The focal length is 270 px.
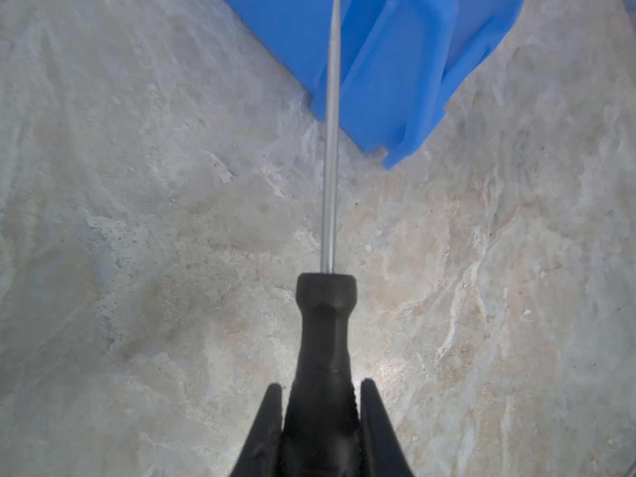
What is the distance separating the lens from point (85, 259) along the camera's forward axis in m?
0.146

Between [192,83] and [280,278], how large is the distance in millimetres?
136

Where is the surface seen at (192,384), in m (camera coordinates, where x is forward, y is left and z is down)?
(0.156, 0.073, 0.080)

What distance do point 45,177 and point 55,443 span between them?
0.418ft

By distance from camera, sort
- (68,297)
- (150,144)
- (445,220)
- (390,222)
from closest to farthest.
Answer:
(68,297), (150,144), (390,222), (445,220)

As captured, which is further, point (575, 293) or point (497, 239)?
point (575, 293)

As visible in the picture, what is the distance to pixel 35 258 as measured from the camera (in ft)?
0.456

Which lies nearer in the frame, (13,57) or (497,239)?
(13,57)

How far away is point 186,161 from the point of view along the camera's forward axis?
17.0cm

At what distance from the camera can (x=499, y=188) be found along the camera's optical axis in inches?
10.81

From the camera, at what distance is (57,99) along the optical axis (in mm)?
150

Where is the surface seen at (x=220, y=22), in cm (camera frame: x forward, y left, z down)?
(19.1, 6.9, -14.4)

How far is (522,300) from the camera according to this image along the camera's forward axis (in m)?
0.263

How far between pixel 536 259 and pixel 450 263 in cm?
11.8

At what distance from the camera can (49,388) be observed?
0.441 ft

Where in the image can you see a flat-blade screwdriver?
[326,326]

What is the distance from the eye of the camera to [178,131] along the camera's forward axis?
0.171m

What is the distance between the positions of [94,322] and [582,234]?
46.0cm
